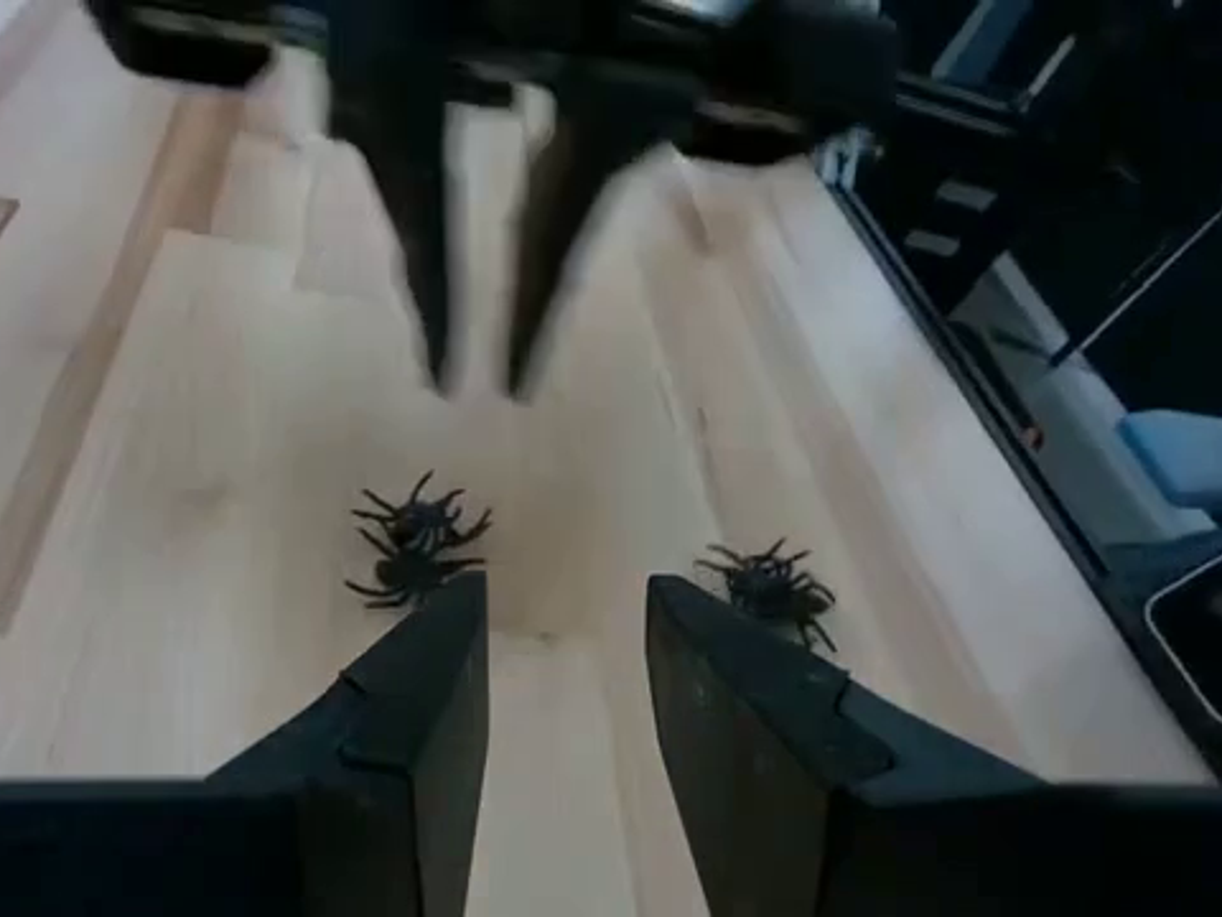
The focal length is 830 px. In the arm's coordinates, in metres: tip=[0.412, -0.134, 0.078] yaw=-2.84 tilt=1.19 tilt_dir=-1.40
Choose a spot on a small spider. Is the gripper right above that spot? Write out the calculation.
Small spider: at (418, 523)
Going straight down, the gripper lands at: (429, 846)
Error right in the picture ≈ -0.009 m
Error up in the picture ≈ 0.079 m
Picture right, in the arm's axes = (cos(yaw), sin(yaw)) = (cos(-2.84), sin(-2.84)) = (-0.955, -0.297)
Picture up, in the arm's axes = (-sin(yaw), cos(yaw)) = (0.297, -0.955)
Move = error right × picture right + error up × picture up = -0.009 × (-0.955, -0.297) + 0.079 × (0.297, -0.955) = (0.032, -0.073) m
Goal = tip + move = (0.412, -0.134) + (0.032, -0.073) = (0.444, -0.207) m
Length of the move = √(0.032² + (-0.073)²) = 0.080 m
Lined up (within 0.02 m)? 0.080 ≥ 0.02, so no
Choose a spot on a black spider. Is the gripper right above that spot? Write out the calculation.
Black spider: at (775, 589)
Going straight down, the gripper lands at: (429, 846)
Error right in the picture ≈ 0.093 m
Error up in the picture ≈ 0.078 m
Picture right, in the arm's axes = (cos(yaw), sin(yaw)) = (cos(-2.84), sin(-2.84)) = (-0.955, -0.297)
Picture up, in the arm's axes = (-sin(yaw), cos(yaw)) = (0.297, -0.955)
Move = error right × picture right + error up × picture up = 0.093 × (-0.955, -0.297) + 0.078 × (0.297, -0.955) = (-0.066, -0.102) m
Goal = tip + move = (0.412, -0.134) + (-0.066, -0.102) = (0.346, -0.236) m
Length of the move = √((-0.066)² + (-0.102)²) = 0.121 m
Lined up (within 0.02 m)? 0.121 ≥ 0.02, so no
